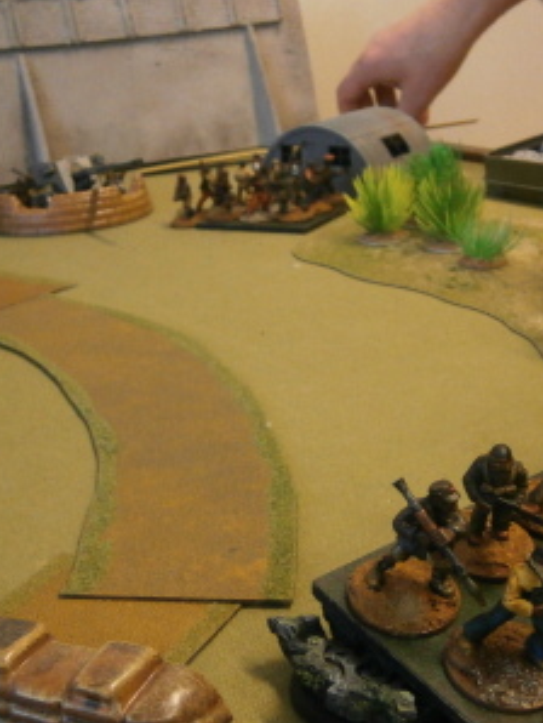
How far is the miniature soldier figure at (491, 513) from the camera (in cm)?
22.8
